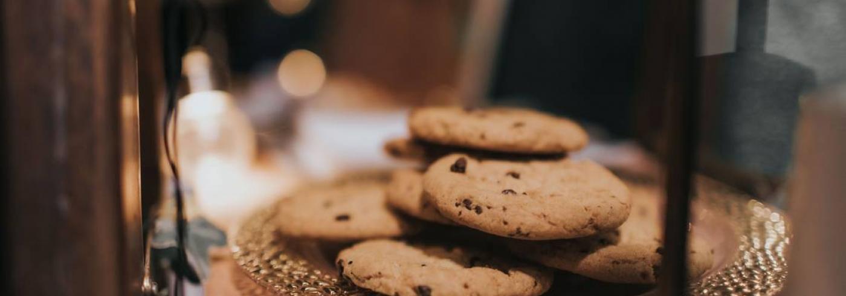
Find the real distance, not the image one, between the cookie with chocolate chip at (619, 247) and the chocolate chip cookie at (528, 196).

About 47mm

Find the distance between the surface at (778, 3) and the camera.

About 299mm

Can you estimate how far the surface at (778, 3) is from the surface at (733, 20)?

About 26mm

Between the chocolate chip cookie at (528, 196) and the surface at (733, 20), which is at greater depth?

The chocolate chip cookie at (528, 196)

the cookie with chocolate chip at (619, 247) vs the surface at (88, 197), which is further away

The cookie with chocolate chip at (619, 247)

